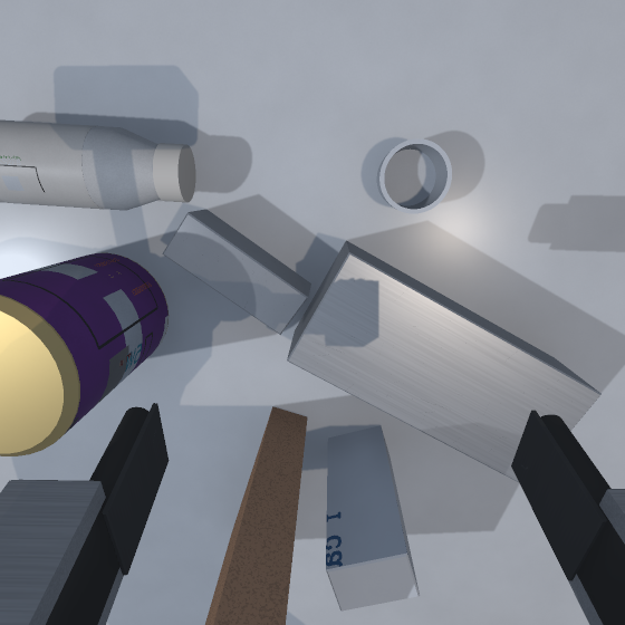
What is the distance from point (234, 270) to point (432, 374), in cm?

approx. 11.8cm

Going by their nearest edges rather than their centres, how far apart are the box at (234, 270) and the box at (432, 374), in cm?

approx. 0.5cm

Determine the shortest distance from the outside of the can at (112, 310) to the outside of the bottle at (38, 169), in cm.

approx. 2.7cm

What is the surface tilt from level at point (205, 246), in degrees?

approx. 0°

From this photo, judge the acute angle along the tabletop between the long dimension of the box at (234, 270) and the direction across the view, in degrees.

approx. 36°

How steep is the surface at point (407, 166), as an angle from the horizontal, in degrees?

approx. 0°

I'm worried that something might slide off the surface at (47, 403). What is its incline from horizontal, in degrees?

approx. 0°

